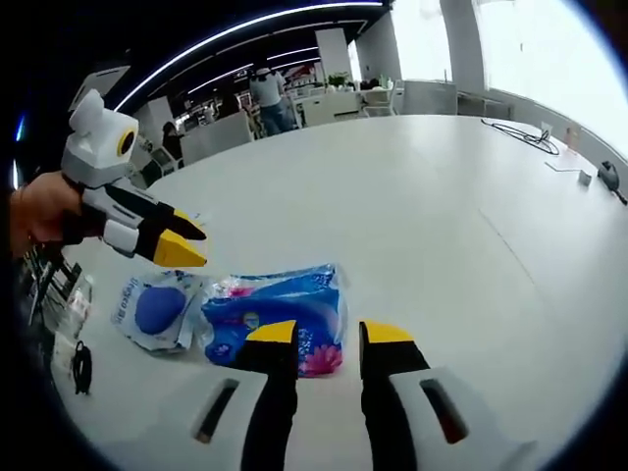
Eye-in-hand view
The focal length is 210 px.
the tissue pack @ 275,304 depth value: 16 cm
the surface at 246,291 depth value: 21 cm
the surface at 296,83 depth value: 443 cm
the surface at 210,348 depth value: 15 cm
